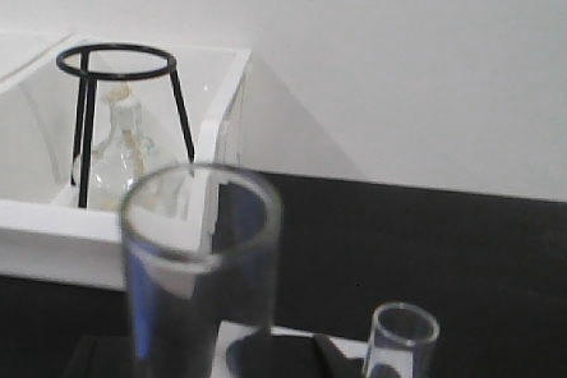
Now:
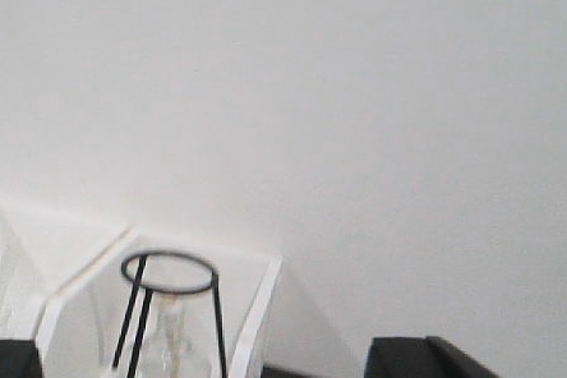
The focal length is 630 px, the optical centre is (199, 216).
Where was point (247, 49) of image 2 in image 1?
out of view
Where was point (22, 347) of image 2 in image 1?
on the gripper
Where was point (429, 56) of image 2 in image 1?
out of view
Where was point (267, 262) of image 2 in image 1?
[233, 54]
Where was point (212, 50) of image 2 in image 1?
out of view
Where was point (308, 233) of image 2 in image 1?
[278, 13]
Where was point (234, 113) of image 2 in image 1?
out of view
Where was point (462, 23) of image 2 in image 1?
out of view
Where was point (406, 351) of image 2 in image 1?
on the gripper
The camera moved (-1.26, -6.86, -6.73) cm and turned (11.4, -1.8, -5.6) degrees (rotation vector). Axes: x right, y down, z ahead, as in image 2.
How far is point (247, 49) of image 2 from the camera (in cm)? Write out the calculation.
In image 1: out of view, so can't triangulate
Depth ≈ 56.5 cm
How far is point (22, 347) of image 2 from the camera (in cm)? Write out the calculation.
In image 1: it moves with the camera, so can't triangulate
Depth ≈ 10.6 cm
